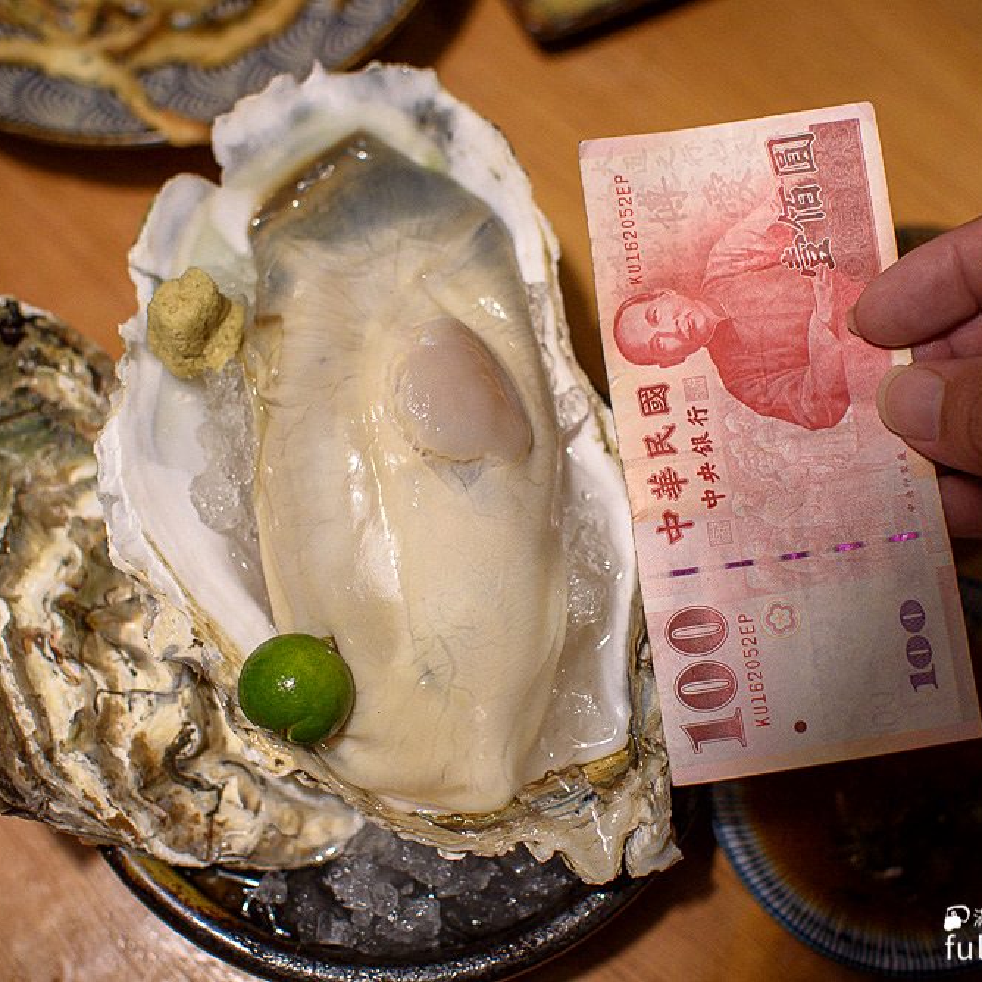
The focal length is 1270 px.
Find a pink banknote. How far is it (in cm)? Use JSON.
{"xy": [769, 446], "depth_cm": 28.8}
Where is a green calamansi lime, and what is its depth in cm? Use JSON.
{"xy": [297, 687], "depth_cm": 27.5}
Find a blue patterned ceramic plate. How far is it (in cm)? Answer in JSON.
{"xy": [938, 819], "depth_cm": 33.0}
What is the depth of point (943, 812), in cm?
33.0
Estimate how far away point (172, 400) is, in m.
0.312
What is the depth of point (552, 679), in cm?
30.2
